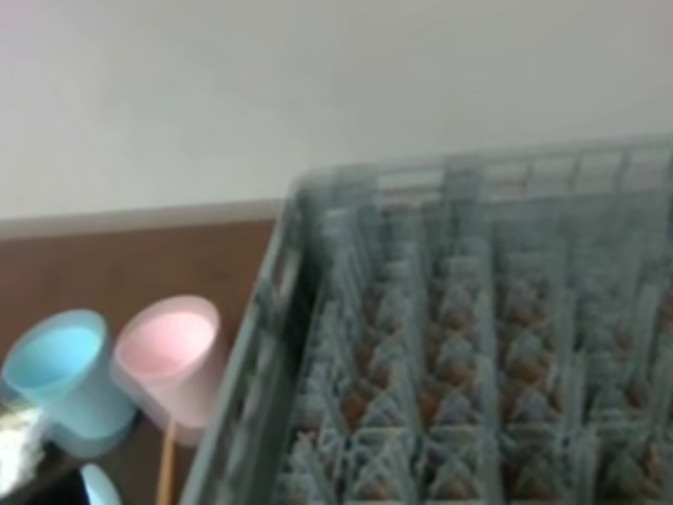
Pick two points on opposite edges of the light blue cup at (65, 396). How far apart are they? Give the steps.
Physical size ≈ 10.9 cm
Endpoints: (40, 325), (87, 455)
Apparent size = √((87 − 40)² + (455 − 325)²) = 138 px
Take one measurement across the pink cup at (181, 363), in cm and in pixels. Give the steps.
Physical size ≈ 7.7 cm
Endpoints: (141, 403), (220, 325)
Apparent size = √((220 − 141)² + (403 − 325)²) = 111 px
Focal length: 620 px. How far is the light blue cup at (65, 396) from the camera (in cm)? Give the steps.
Distance from the camera = focal length × physical size / apparent size = 620 × 10.9 / 138 = 49.0 cm
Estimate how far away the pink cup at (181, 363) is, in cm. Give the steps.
Distance from the camera = focal length × physical size / apparent size = 620 × 7.7 / 111 = 43.0 cm
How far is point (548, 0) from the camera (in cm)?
51.2
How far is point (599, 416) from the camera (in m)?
0.418
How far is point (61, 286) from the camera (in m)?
0.652
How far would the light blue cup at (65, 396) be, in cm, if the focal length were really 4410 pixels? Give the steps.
Distance from the camera = focal length × physical size / apparent size = 4410 × 10.9 / 138 = 348.3 cm
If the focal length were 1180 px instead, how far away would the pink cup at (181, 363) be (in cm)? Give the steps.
Distance from the camera = focal length × physical size / apparent size = 1180 × 7.7 / 111 = 81.9 cm
